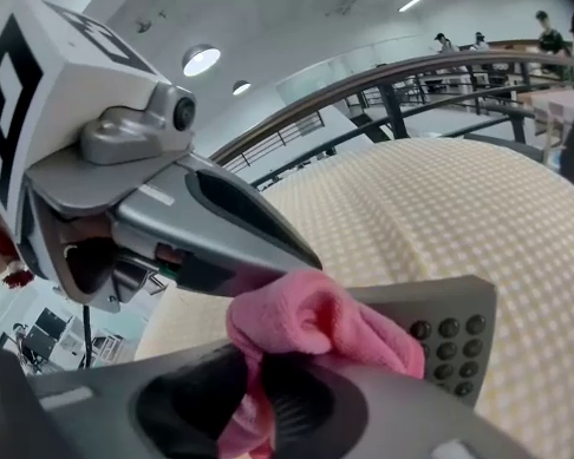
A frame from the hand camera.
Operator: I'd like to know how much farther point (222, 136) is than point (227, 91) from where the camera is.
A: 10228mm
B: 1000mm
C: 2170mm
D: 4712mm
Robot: B: 1000mm
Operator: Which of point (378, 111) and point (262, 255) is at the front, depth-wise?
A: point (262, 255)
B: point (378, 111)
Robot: A: point (262, 255)
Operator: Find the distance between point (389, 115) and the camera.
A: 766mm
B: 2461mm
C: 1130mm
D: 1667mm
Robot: A: 766mm
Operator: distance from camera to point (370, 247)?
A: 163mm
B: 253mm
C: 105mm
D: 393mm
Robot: B: 253mm
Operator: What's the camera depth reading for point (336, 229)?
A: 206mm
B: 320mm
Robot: B: 320mm
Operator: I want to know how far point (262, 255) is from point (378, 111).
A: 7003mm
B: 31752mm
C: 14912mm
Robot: A: 7003mm
